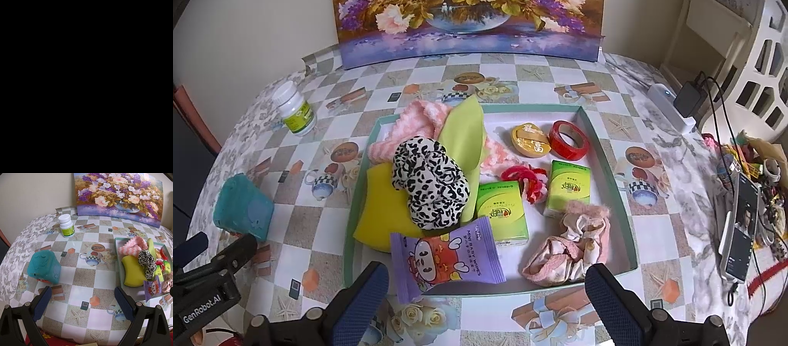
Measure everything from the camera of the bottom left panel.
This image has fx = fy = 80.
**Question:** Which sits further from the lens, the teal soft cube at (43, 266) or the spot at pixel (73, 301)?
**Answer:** the spot at pixel (73, 301)

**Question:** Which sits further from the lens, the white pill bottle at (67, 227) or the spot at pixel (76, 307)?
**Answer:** the white pill bottle at (67, 227)

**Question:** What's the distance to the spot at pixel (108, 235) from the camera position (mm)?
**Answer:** I'd estimate 347 mm.

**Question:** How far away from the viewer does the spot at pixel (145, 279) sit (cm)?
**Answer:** That's 18.9 cm.

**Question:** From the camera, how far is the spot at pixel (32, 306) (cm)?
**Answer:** 5.9 cm from the camera.

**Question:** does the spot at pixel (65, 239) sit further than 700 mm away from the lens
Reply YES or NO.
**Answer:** NO

